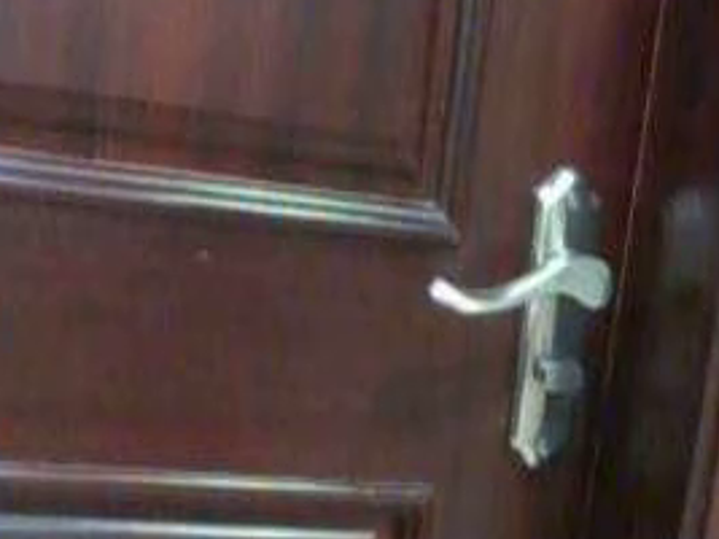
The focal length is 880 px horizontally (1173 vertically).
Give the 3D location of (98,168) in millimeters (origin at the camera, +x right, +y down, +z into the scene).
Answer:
(-155, -45, 518)

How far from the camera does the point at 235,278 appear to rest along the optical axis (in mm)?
546

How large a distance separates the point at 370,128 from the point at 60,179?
0.191 metres

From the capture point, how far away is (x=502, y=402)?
60.5cm

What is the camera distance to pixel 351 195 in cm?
56.2

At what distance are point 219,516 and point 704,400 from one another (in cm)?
30.3

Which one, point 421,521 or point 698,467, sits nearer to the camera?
point 698,467

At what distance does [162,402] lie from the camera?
0.543 m

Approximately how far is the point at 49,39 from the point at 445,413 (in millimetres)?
307

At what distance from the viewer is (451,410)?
596 mm

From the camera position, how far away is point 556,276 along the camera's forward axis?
0.556 meters

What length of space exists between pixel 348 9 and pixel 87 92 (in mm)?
162

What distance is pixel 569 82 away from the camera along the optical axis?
592 mm

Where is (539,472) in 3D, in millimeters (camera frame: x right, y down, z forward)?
(126, 108, 618)

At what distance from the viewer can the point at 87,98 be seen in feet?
1.682

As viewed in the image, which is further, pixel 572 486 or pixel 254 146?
pixel 572 486

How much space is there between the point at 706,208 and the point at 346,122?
220mm

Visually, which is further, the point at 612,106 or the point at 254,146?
the point at 612,106

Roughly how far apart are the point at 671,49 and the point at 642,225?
0.083 meters

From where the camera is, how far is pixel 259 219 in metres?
0.546

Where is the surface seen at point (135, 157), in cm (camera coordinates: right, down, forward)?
(-13.4, -5.0, 52.4)
